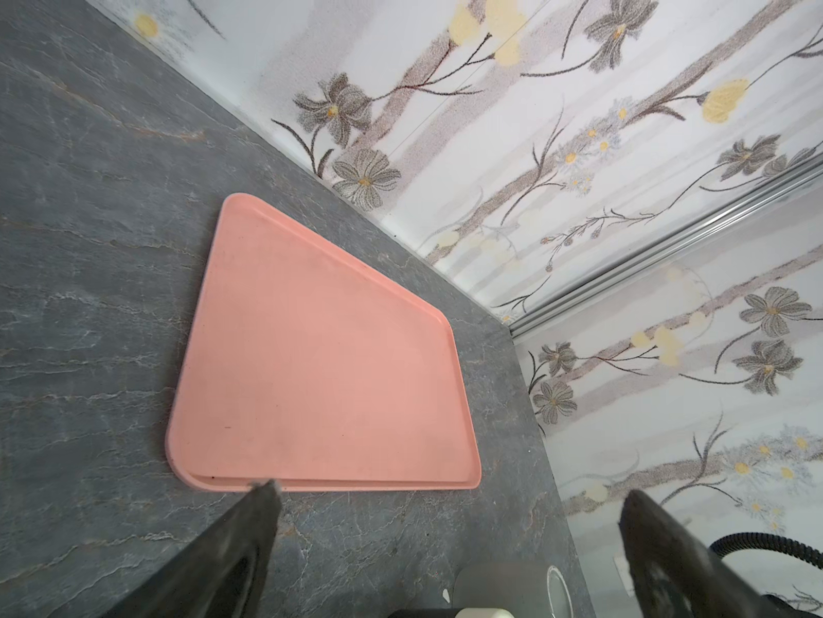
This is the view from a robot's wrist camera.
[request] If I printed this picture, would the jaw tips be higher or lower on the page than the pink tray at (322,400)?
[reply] lower
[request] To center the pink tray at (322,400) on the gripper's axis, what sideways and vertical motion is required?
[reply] 11.9 centimetres to the left and 13.8 centimetres down
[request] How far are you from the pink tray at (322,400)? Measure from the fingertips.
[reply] around 26.9 centimetres
